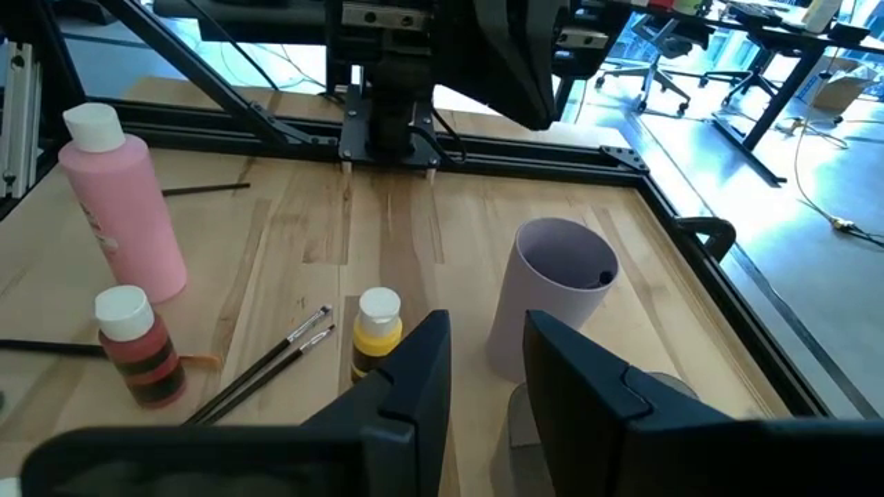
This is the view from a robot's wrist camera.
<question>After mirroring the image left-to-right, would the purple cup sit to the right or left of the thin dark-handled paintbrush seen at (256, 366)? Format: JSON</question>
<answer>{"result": "left"}</answer>
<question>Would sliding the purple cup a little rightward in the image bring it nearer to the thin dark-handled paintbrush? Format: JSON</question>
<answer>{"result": "no"}</answer>
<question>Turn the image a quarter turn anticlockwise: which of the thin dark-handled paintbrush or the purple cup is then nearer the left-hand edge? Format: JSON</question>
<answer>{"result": "the purple cup"}</answer>
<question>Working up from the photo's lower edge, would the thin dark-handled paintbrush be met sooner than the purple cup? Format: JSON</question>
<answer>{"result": "yes"}</answer>
